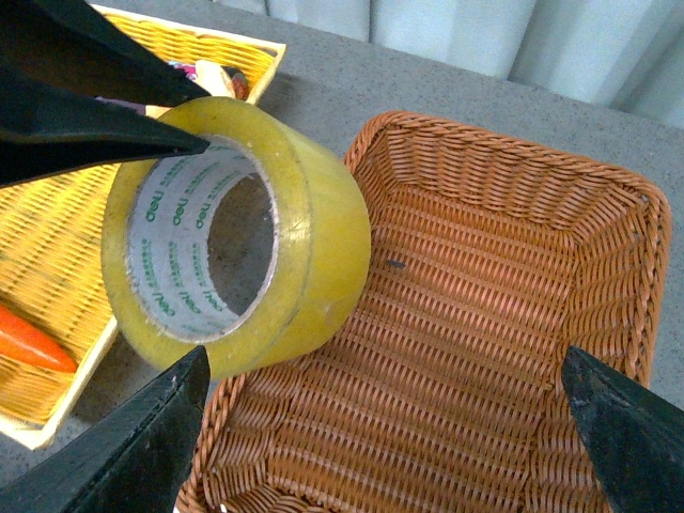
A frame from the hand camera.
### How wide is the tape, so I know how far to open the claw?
11.6 centimeters

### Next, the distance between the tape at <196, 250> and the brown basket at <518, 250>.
26.5 centimeters

